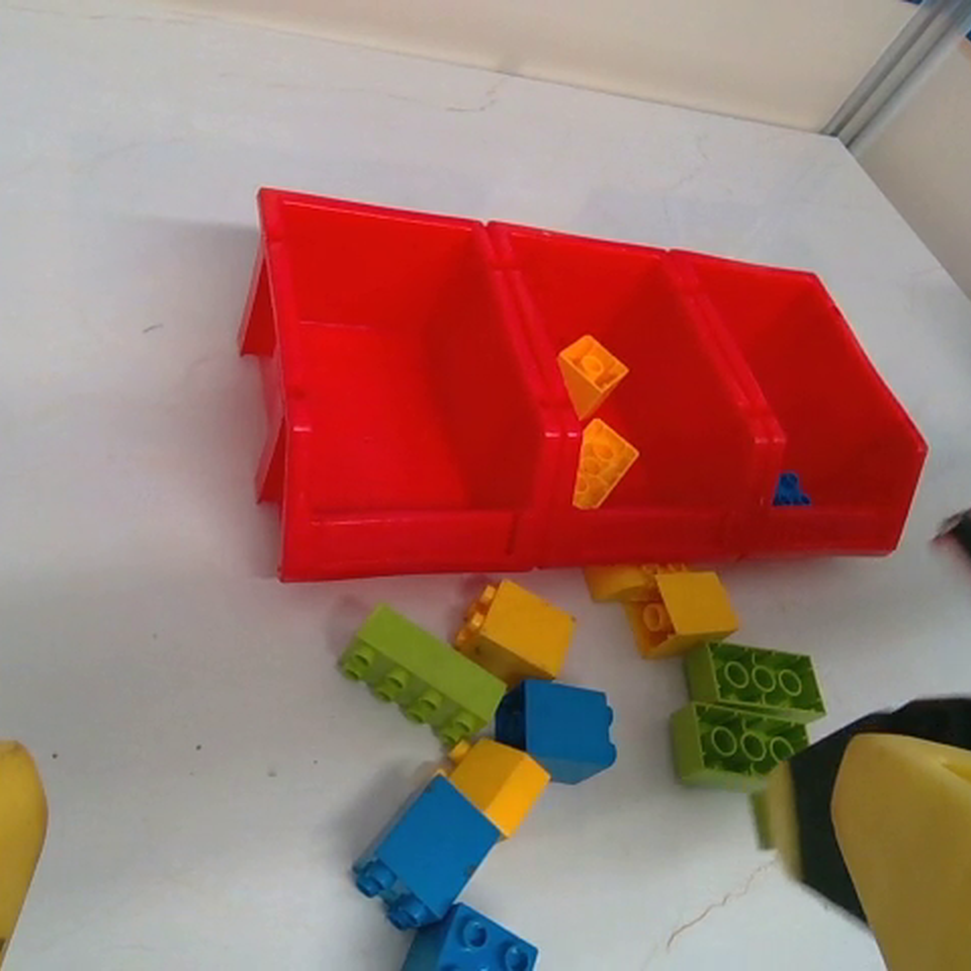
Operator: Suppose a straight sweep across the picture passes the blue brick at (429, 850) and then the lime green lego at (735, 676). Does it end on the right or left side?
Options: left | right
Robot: right
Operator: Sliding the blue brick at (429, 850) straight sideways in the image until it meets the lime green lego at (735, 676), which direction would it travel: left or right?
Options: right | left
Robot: right
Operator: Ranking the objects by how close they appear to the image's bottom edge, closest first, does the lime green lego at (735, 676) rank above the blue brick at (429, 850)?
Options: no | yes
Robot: no
